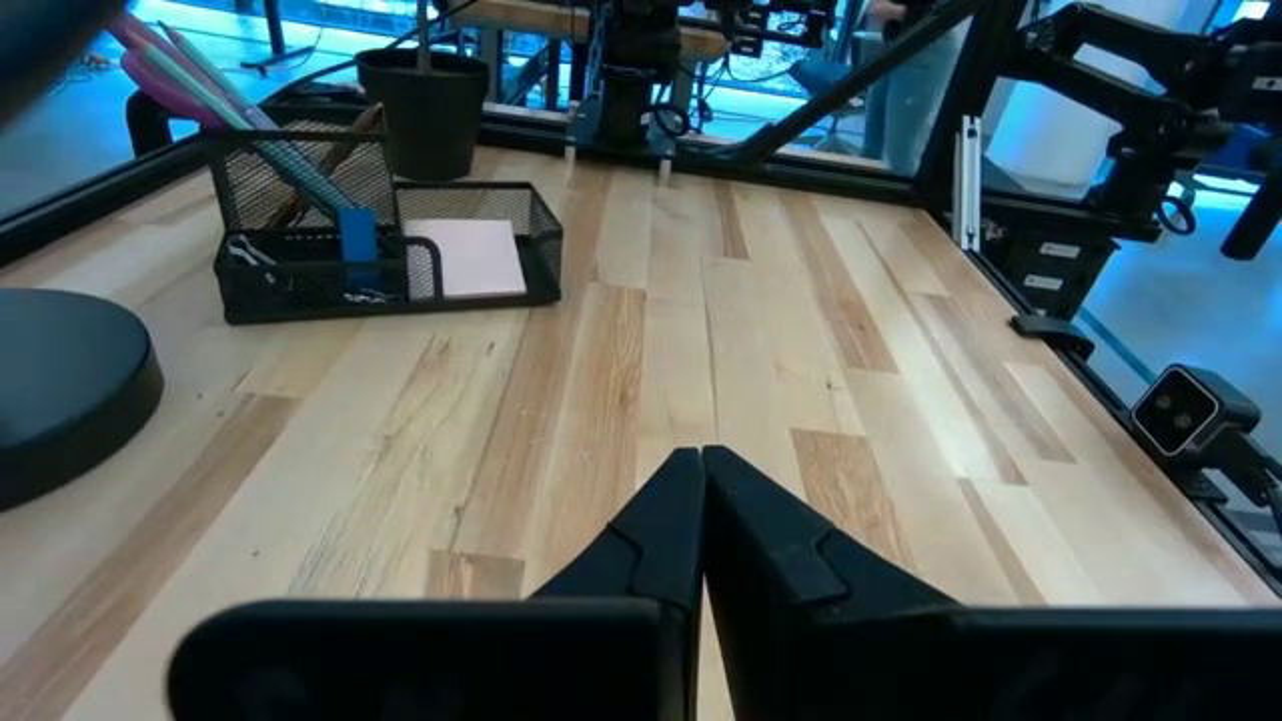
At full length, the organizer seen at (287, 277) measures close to 205 mm.
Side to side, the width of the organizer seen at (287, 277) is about 117 mm.
